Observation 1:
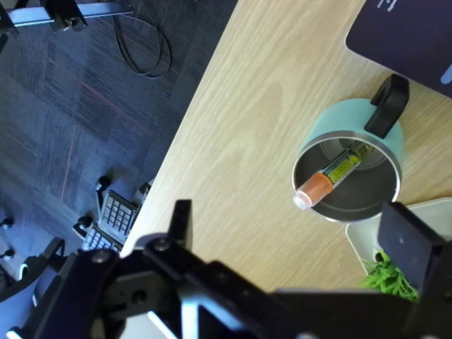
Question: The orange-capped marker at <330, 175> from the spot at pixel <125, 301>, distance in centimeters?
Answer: roughly 24.1 centimetres

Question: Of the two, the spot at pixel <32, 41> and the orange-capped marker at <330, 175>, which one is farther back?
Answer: the spot at pixel <32, 41>

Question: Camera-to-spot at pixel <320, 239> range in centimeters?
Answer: roughly 47.6 centimetres

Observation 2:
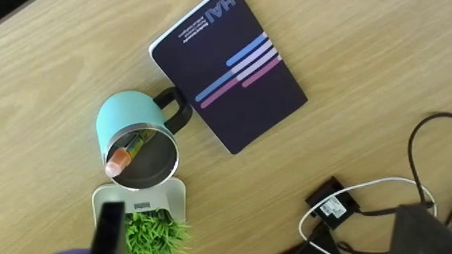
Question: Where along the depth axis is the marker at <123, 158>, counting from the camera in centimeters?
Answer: roughly 55.8 centimetres

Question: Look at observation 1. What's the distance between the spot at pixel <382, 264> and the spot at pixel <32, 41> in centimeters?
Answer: roughly 163.8 centimetres

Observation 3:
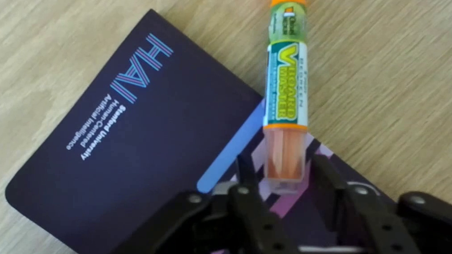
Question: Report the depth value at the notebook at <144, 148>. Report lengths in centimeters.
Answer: roughly 17.9 centimetres

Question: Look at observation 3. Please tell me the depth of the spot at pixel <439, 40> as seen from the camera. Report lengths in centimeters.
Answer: roughly 19.1 centimetres

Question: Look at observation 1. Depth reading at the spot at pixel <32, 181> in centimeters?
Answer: roughly 202.1 centimetres

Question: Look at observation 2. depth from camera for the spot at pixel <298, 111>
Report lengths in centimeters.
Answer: roughly 74.1 centimetres

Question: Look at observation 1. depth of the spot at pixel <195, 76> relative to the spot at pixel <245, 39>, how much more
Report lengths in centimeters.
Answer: roughly 87.9 centimetres

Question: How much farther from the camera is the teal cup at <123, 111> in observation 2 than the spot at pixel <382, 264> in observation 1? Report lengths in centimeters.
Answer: 21.7 centimetres

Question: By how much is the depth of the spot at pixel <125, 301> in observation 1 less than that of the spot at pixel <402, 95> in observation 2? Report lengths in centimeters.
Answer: 67.2 centimetres

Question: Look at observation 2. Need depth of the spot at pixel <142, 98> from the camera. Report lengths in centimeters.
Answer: roughly 62.9 centimetres

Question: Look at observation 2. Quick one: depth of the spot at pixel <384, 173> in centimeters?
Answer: roughly 85.0 centimetres

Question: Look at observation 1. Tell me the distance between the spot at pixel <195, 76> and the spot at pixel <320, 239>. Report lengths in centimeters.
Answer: roughly 93.7 centimetres

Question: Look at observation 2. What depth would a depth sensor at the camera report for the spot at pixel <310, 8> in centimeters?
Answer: roughly 67.0 centimetres

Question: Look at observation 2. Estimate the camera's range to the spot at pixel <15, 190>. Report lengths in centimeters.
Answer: roughly 66.4 centimetres

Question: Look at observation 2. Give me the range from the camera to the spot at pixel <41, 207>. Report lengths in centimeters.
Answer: roughly 69.1 centimetres

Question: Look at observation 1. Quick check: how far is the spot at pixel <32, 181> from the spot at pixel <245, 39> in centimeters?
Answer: roughly 201.1 centimetres

